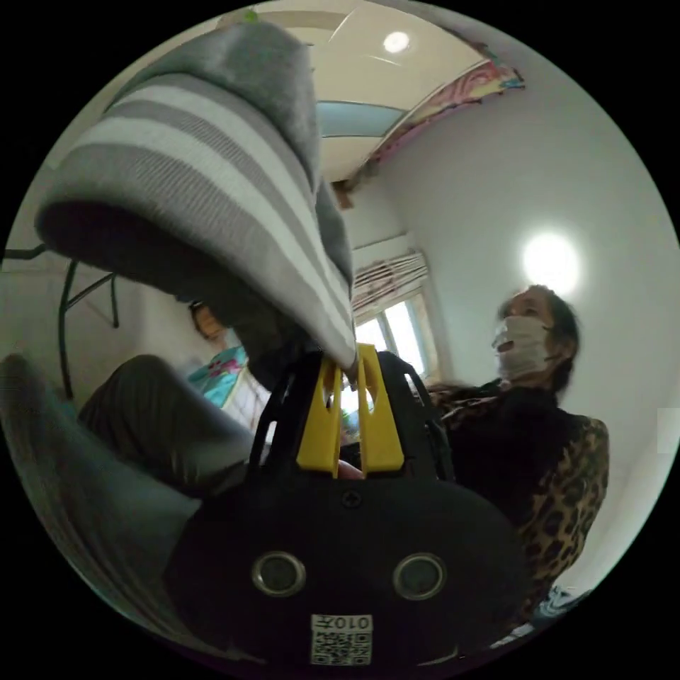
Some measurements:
<question>Of the two, point (389, 514) and point (397, 438), which one is farther back? Answer in a sentence.</question>
<answer>Between point (389, 514) and point (397, 438), the more distant from the lens is point (397, 438).</answer>
<question>Need to know if point (299, 523) is further from the camera than point (411, 444). Yes or no?</question>
<answer>No.</answer>
<question>please estimate depth for point (294, 519)
[cm] Answer in a sentence.</question>
<answer>Point (294, 519) sits 4.1 centimeters from the camera.</answer>
